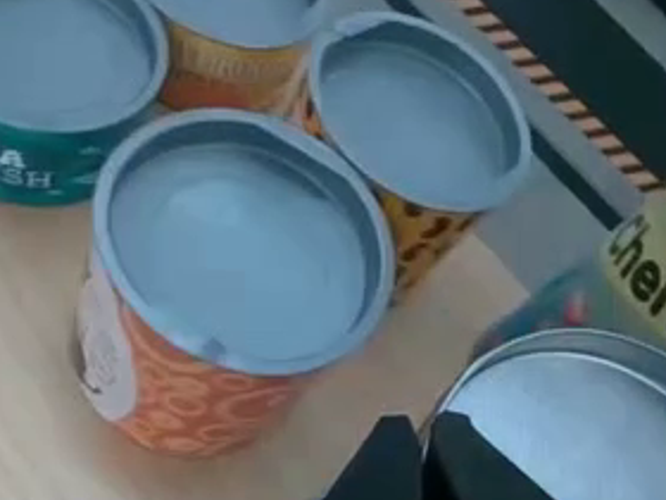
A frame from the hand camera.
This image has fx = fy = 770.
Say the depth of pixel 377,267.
The camera is separated from pixel 377,267 by 17.1 cm.
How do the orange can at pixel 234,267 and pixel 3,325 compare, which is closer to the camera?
Between the orange can at pixel 234,267 and pixel 3,325, the one that comes first in depth is the orange can at pixel 234,267.
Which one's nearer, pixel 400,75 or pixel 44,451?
Checking pixel 400,75 against pixel 44,451, the one with less depth is pixel 44,451.
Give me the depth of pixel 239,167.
From the viewpoint of this photo, pixel 239,167 is 17.4 cm away.
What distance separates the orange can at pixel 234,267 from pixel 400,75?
Between the orange can at pixel 234,267 and pixel 400,75, the distance is 7.9 cm.
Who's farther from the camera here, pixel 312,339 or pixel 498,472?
Measured from the camera, the farther of pixel 312,339 and pixel 498,472 is pixel 312,339.
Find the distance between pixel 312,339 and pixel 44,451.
A string stretched from pixel 312,339 to pixel 44,451 would measure 7.2 cm.
